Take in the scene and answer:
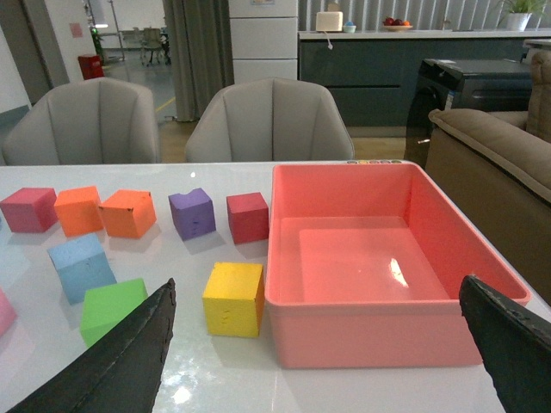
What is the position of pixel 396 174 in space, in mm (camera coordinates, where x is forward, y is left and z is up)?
(586, -206, 62)

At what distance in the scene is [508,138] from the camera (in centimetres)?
117.1

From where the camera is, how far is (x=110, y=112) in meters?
1.045

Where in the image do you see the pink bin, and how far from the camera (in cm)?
[371,338], 33.5 cm

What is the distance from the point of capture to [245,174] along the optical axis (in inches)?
32.03

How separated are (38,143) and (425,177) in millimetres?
1131

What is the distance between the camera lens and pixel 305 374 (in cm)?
36.3

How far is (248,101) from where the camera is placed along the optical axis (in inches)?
40.35

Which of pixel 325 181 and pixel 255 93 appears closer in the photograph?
pixel 325 181

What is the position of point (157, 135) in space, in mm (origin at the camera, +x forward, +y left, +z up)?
(1004, 347, 221)

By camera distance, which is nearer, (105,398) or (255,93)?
(105,398)

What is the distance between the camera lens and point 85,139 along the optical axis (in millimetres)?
1091

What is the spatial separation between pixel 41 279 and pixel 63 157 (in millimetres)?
750

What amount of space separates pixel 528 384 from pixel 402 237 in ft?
1.701

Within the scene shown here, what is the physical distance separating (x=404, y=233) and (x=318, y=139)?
505 millimetres

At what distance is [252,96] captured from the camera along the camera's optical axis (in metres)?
1.024

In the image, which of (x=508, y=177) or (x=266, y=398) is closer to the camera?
(x=266, y=398)

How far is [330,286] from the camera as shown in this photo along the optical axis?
0.475m
